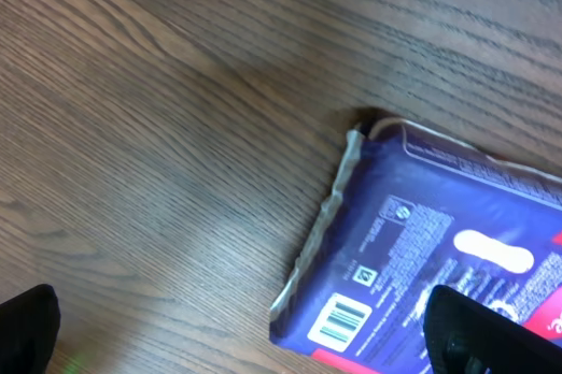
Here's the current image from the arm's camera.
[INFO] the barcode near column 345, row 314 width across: 1.9cm
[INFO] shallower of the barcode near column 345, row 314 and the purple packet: the purple packet
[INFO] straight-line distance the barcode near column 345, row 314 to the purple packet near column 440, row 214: 6.3cm
